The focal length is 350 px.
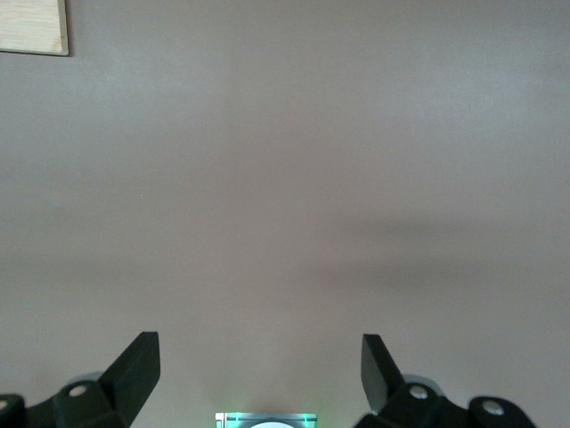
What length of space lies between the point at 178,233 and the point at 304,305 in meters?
0.25

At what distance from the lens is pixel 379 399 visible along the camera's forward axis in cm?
12.1

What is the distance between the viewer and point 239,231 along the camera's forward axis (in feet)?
1.89

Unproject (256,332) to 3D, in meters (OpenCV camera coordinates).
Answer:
(-0.055, 0.211, 0.622)

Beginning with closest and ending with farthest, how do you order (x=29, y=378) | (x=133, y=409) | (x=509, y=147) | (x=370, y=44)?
(x=133, y=409) < (x=370, y=44) < (x=509, y=147) < (x=29, y=378)

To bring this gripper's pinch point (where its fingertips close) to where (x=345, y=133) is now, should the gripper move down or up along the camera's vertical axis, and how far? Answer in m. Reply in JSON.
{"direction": "up", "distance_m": 0.189}

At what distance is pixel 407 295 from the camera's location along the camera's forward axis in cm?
61.6

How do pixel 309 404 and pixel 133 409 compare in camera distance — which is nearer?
pixel 133 409

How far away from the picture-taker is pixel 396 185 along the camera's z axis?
56.7 centimetres

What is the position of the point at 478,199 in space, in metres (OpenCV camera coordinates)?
(0.323, -0.027, 0.579)

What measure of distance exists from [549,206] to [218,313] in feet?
1.98

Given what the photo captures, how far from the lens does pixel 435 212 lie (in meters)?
0.58

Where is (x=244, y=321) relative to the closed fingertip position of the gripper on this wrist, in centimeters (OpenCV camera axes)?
(-6.6, 13.0, 45.3)

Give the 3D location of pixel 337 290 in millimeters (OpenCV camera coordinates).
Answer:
(90, 132, 609)

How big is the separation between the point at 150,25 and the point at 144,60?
1.91 inches

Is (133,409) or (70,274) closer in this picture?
(133,409)

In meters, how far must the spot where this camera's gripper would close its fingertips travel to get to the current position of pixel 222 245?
0.43

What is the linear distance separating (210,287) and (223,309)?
0.05 metres

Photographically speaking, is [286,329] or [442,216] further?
[286,329]

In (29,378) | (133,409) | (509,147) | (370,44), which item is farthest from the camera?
(29,378)

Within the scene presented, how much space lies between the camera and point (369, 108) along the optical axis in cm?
53.6

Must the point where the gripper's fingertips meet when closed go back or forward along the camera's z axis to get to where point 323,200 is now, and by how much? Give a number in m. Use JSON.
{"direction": "forward", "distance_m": 0.405}

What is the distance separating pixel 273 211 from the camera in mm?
570

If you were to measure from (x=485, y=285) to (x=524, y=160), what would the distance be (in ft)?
0.75

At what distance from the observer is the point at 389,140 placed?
21.63 inches

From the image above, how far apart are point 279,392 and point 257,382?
0.157 feet

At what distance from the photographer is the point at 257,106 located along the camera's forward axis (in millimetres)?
529
